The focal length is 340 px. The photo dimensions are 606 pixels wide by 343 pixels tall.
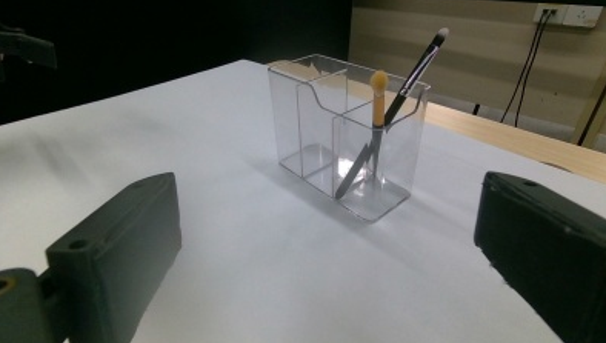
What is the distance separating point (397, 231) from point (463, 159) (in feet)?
0.429

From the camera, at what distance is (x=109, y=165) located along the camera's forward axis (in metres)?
0.360

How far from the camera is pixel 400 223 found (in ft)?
0.874

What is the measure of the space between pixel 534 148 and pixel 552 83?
1088 millimetres

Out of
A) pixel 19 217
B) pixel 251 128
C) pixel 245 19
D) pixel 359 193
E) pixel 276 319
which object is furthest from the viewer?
pixel 245 19

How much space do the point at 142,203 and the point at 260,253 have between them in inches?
7.57

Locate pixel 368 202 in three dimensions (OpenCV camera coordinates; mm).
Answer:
(50, 24, 258)

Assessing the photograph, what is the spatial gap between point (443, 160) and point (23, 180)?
1.422 feet

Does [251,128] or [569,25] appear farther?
[569,25]

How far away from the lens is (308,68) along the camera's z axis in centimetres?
31.4

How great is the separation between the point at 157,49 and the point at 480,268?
94.9cm

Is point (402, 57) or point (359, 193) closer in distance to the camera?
point (359, 193)

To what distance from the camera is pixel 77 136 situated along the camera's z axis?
42.3cm

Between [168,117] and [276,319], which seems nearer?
[276,319]

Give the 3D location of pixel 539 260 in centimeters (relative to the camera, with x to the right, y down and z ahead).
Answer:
(5.0, 1.9, 7.1)

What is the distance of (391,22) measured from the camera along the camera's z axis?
1.545 meters

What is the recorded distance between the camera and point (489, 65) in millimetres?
1324

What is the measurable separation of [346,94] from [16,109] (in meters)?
0.797

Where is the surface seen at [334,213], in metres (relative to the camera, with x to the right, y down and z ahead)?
(0.026, 0.035, 0.282)

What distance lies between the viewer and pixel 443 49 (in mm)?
1432

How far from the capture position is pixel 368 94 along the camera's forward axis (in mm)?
288

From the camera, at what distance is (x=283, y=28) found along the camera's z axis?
1186 mm

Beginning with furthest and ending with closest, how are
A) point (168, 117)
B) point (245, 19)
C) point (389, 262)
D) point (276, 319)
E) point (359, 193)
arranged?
point (245, 19)
point (168, 117)
point (359, 193)
point (389, 262)
point (276, 319)
